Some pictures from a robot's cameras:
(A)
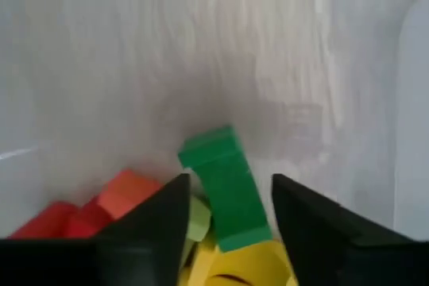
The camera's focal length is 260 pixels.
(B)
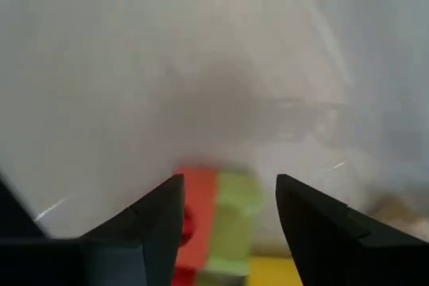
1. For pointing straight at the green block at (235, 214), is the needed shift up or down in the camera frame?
down
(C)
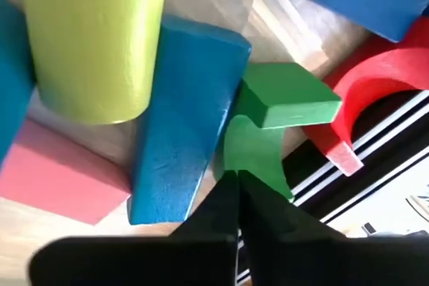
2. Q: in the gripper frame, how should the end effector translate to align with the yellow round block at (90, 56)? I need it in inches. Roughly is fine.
left by 1, then up by 2
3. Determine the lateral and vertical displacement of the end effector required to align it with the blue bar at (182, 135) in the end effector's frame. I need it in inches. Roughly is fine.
left by 1, then up by 1
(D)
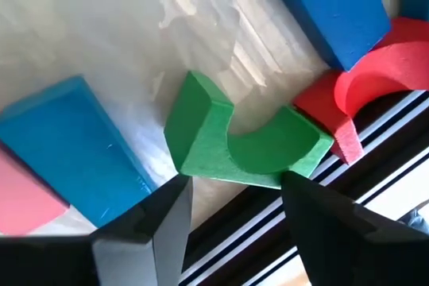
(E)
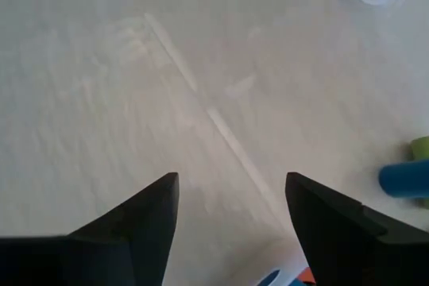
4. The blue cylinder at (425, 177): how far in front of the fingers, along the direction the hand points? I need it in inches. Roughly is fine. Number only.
3
